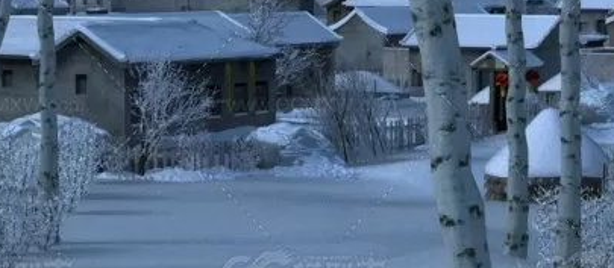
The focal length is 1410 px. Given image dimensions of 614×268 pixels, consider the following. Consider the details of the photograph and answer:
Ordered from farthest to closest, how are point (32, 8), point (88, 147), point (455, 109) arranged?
point (32, 8) > point (88, 147) > point (455, 109)

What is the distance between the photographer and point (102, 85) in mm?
30235

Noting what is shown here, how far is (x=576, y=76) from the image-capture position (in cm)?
1284

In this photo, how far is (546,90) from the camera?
37.8 meters

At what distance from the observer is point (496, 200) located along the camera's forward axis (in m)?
21.0

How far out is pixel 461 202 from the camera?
6480 mm

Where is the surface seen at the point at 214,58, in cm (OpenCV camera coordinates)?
(-208, -171, 3166)

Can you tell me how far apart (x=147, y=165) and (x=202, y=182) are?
6.76ft

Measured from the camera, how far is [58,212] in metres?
17.5

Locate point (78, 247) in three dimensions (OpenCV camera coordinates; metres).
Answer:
(-2.86, 1.42, 17.51)

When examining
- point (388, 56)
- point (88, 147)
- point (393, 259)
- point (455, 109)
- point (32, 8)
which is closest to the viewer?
point (455, 109)

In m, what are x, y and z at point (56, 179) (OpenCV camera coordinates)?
(-3.42, 0.62, 19.20)

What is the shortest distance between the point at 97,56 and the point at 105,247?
1335 centimetres

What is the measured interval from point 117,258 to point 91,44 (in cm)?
1428

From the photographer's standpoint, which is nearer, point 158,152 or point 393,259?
point 393,259

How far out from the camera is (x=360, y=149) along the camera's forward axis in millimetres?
31097

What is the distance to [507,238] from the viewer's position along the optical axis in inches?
586

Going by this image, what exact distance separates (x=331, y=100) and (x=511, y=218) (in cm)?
1629

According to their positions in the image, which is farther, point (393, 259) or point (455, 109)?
point (393, 259)

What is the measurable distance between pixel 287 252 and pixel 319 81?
24007mm

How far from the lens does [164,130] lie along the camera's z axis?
28.5 m

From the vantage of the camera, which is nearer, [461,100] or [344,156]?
[461,100]

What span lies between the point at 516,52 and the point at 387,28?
39.4 m
